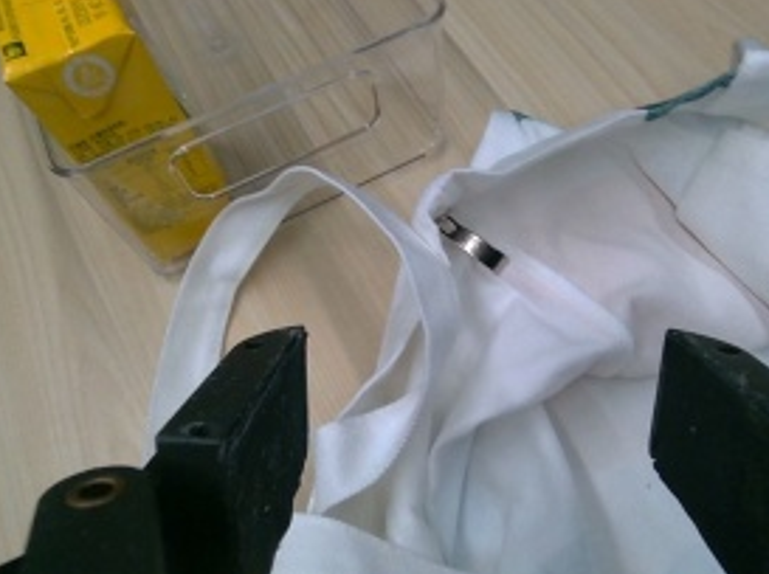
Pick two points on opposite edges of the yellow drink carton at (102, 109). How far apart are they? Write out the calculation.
True span ≈ 4.0 cm
Edge pixels: (52, 139), (159, 76)
Span in pixels = √((159 − 52)² + (139 − 76)²) = 124 px
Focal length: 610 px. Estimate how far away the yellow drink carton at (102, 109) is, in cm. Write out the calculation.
Depth = focal length × true span ÷ span in pixels = 610 × 4.0 ÷ 124 = 19.7 cm
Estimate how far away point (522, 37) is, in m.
0.325
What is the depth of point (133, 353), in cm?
26.4
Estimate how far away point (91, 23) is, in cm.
18.4
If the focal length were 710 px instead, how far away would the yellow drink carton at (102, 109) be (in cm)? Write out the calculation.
Depth = focal length × true span ÷ span in pixels = 710 × 4.0 ÷ 124 = 22.9 cm
